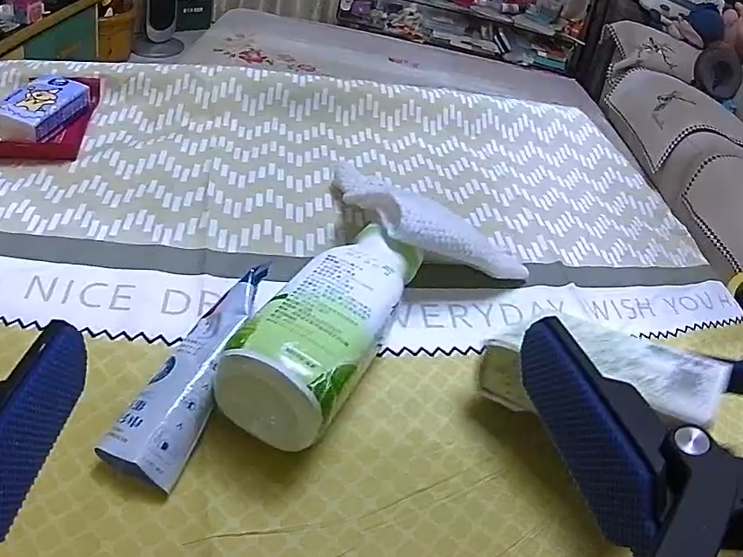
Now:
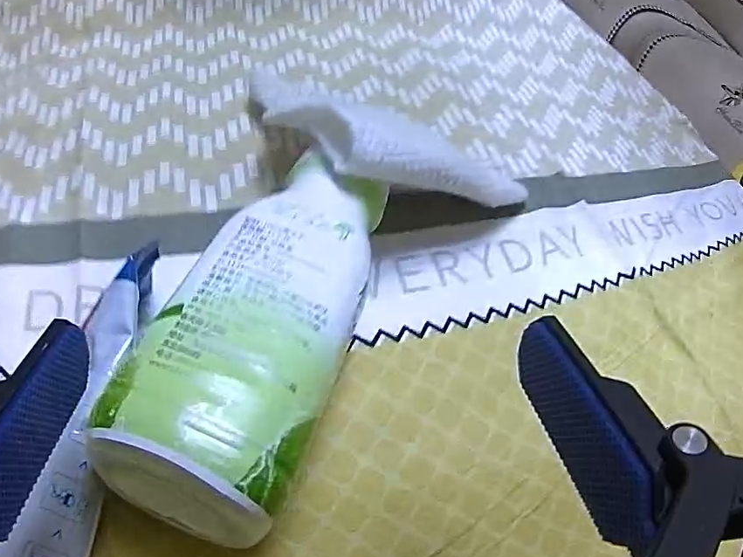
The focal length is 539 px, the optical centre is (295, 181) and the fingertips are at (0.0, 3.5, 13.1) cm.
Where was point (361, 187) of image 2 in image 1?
[403, 249]
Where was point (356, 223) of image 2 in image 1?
[397, 269]
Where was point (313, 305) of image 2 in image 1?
[363, 305]
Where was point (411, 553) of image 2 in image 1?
[404, 487]
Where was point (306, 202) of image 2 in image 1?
[366, 251]
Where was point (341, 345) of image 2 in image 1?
[375, 344]
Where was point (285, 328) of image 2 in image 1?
[345, 315]
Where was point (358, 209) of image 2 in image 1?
[399, 262]
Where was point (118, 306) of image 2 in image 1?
[239, 298]
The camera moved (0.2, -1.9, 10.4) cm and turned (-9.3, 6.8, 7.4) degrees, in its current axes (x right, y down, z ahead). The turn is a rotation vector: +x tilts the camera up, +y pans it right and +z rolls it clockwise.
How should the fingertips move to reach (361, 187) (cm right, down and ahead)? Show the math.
Match in image 1: (403, 249)
Lens distortion: small
Without the rotation = (403, 249) rotated by (9.3, -6.8, -7.4) degrees = (339, 151)
Disparity in y = 151 - 187 = -36 px
Pixels from centre = 151 - 181 = -30 px
Depth = (focal length × move down - pixels from centre × move ahead) / disparity = (539 × (-1.9) - (-30) × 10.4) / (-36) = (-1024.1 - (-312)) / (-36) = -712.1 / (-36) = 19.8 cm
Right of the camera = (x - centre x) × depth / focal length = (361 - 295) × 19.8 / 539 = 2.4 cm
Down from the camera = (y - centre y) × depth / focal length = (187 - 181) × 19.8 / 539 = 0.2 cm
Offset = (right, down, depth) - fingertips = (2.4, 0.2, 19.8) - (0.0, 3.5, 13.1) = (2.4, -3.3, 6.7) cm
Would closing now pinch that exact spot? no
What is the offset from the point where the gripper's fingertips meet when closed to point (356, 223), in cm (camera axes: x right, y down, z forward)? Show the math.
Match in image 1: (397, 269)
Lens distortion: small
Without the rotation = (397, 269) rotated by (9.3, -6.8, -7.4) degrees = (336, 171)
Disparity in y = 171 - 223 = -52 px
Pixels from centre = 171 - 181 = -10 px
Depth = (focal length × move down - pixels from centre × move ahead) / disparity = (539 × (-1.9) - (-10) × 10.4) / (-52) = (-1024.1 - (-104)) / (-52) = -920.1 / (-52) = 17.7 cm
Right of the camera = (x - centre x) × depth / focal length = (356 - 295) × 17.7 / 539 = 2.0 cm
Down from the camera = (y - centre y) × depth / focal length = (223 - 181) × 17.7 / 539 = 1.4 cm
Offset = (right, down, depth) - fingertips = (2.0, 1.4, 17.7) - (0.0, 3.5, 13.1) = (2.0, -2.1, 4.6) cm
Would closing now pinch that exact spot? no
